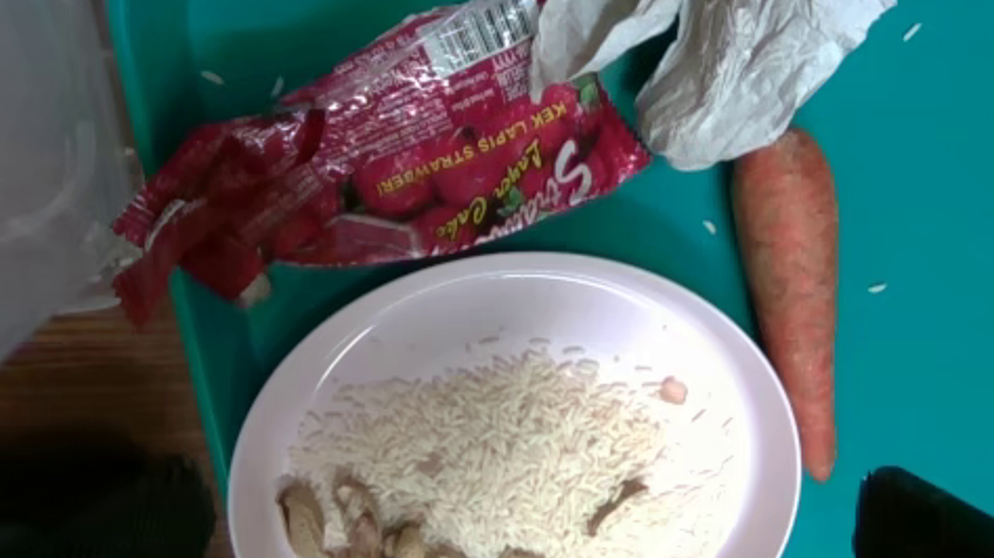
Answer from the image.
Imagine arms parked at each side of the frame. Which arm, left or right, would need to stretch more to reach the carrot?
left
If every pixel's x is replaced by image width minus x, does the red wrapper then sit to the left or right of the carrot?
right
